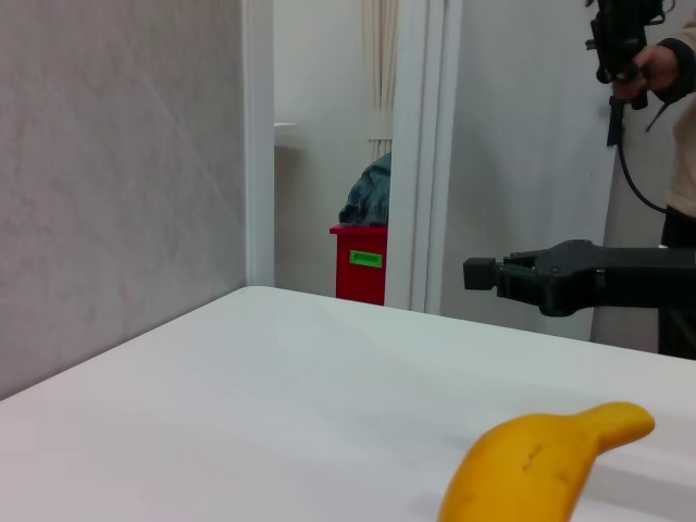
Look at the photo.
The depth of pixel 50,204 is 43.9 centimeters.
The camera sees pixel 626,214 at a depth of 121.4 centimeters.
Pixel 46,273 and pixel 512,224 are 72.4 centimeters apart.
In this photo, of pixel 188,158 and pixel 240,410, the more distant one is pixel 188,158.
